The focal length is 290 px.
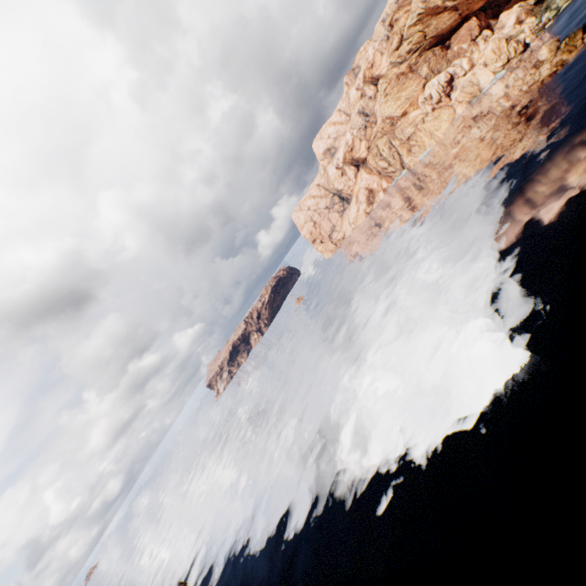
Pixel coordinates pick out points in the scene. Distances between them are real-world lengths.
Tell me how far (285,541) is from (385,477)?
21.8 meters

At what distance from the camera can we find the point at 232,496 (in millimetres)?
72438

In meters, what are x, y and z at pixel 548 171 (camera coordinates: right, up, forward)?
(37.09, 17.58, 42.47)

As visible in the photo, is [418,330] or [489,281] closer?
[489,281]

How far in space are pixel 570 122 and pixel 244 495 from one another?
9216cm

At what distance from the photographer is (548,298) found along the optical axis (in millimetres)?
30703

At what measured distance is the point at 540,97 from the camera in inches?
2260

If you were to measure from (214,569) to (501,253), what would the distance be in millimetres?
77131

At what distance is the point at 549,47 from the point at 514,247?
5932cm

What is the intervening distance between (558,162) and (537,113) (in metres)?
21.7

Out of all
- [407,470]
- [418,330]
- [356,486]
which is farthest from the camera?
[418,330]

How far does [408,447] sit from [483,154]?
63.6m

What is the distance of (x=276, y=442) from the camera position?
68875mm

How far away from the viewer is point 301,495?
156 feet

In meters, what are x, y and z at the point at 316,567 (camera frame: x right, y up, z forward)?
(2.89, -33.93, 36.25)

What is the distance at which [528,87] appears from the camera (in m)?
64.7

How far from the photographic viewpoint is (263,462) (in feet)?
225

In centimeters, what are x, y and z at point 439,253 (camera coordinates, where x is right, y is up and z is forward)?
(2782, 754, 5547)

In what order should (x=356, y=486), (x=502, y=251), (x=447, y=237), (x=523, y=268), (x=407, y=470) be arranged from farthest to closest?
1. (x=447, y=237)
2. (x=502, y=251)
3. (x=356, y=486)
4. (x=523, y=268)
5. (x=407, y=470)

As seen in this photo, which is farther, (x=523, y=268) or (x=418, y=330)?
(x=418, y=330)

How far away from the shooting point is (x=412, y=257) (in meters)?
64.4

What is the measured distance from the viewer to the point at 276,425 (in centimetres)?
7481

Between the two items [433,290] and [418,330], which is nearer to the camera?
[418,330]
